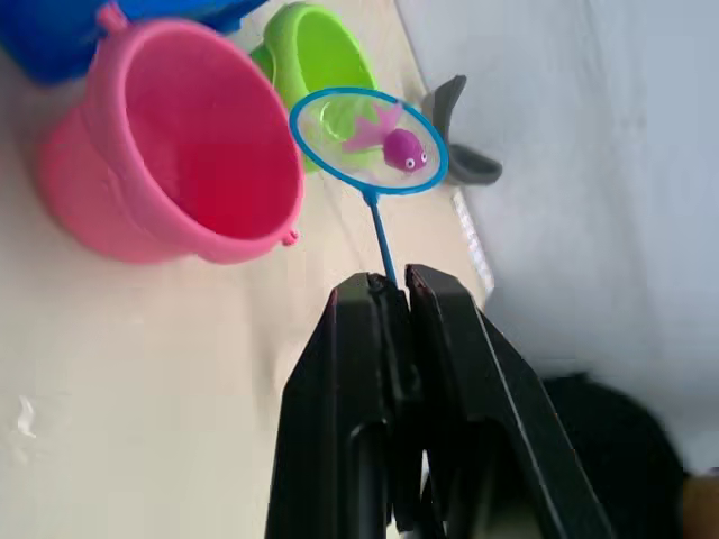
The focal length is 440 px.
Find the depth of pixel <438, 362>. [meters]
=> 0.063 meters
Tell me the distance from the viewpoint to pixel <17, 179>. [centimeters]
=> 22.3 centimeters
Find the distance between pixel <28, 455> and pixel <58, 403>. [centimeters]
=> 2.5 centimeters
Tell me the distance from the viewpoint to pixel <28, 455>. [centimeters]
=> 20.9 centimeters
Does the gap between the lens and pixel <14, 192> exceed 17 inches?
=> No
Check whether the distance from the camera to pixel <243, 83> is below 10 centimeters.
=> No
